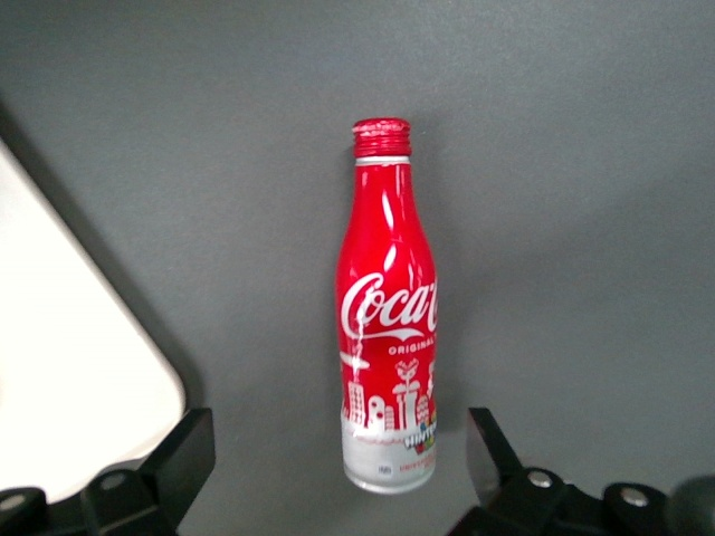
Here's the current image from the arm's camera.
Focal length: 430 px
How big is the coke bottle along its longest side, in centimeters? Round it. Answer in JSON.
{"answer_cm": 18}
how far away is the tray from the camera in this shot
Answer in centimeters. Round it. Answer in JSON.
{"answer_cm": 26}
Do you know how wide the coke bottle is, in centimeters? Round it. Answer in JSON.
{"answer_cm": 5}
